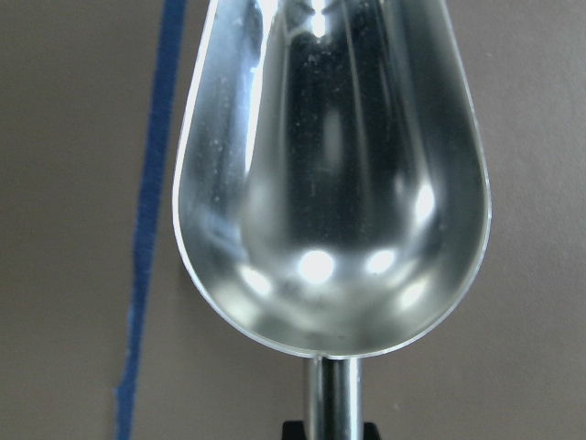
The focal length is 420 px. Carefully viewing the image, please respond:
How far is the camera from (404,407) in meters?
0.192

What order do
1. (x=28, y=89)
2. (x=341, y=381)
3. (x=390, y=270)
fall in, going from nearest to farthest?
(x=341, y=381) → (x=390, y=270) → (x=28, y=89)

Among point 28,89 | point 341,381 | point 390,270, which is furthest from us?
point 28,89

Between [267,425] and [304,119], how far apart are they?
0.137 meters

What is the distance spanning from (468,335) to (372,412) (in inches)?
2.19

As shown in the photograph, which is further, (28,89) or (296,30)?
(28,89)

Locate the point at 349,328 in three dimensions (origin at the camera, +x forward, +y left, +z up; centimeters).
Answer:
(12.2, -1.6, -3.2)

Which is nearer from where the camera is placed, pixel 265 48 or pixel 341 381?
pixel 341 381

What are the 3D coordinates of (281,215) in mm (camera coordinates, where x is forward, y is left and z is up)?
(140, 4, 1)

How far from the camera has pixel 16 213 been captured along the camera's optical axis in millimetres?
188

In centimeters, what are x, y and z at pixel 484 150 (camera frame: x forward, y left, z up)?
(18.5, -8.3, 3.0)

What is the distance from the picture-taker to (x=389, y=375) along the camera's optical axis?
0.626 ft

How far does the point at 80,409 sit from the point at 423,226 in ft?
0.566

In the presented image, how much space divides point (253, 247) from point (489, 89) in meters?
0.126

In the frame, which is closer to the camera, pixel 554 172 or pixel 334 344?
pixel 334 344

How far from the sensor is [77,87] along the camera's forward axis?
18.5 cm

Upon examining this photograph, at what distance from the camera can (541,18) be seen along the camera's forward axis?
0.181 meters

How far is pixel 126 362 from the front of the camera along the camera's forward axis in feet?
0.630

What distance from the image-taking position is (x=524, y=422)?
0.192 m

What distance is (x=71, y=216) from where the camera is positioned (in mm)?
188

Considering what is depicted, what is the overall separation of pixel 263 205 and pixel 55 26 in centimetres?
13.0

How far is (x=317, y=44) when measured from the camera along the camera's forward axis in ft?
0.497

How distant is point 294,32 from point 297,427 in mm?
132
